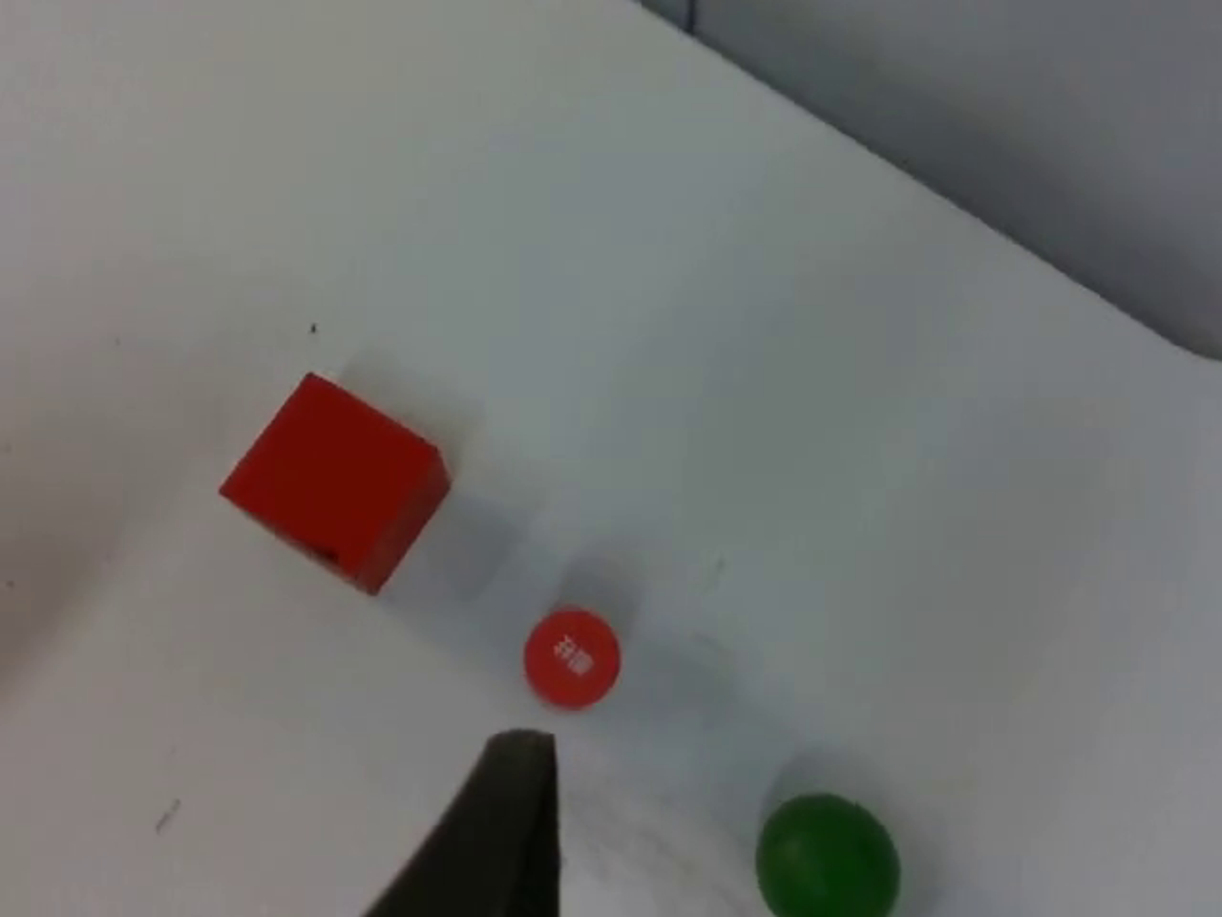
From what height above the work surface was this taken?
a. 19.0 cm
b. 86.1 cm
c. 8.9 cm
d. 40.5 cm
d. 40.5 cm
